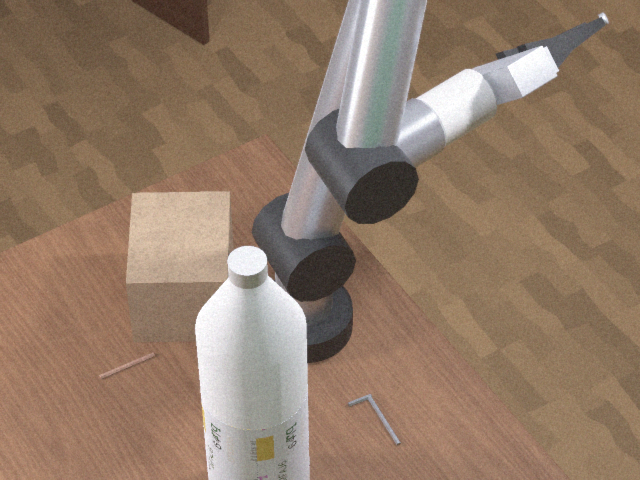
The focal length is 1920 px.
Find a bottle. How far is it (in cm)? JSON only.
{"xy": [253, 376], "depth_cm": 149.3}
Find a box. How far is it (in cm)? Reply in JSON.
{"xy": [175, 260], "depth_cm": 175.9}
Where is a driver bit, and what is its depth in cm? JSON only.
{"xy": [127, 365], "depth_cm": 178.3}
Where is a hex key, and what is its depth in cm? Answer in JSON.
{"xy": [379, 414], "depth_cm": 174.2}
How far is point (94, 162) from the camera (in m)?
3.094
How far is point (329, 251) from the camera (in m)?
1.690
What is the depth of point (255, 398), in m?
1.514
